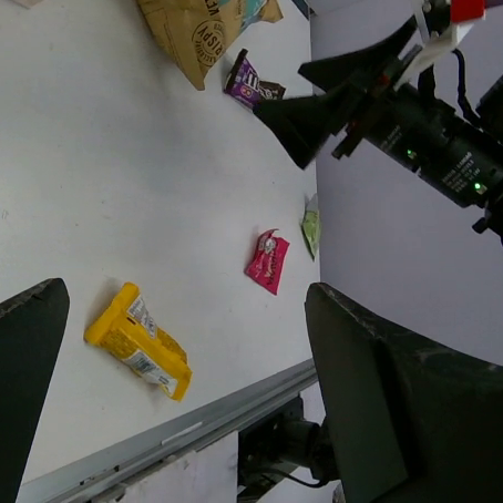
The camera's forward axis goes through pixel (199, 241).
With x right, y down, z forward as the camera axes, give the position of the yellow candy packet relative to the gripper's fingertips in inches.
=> -2.4, 2.5, 9.3
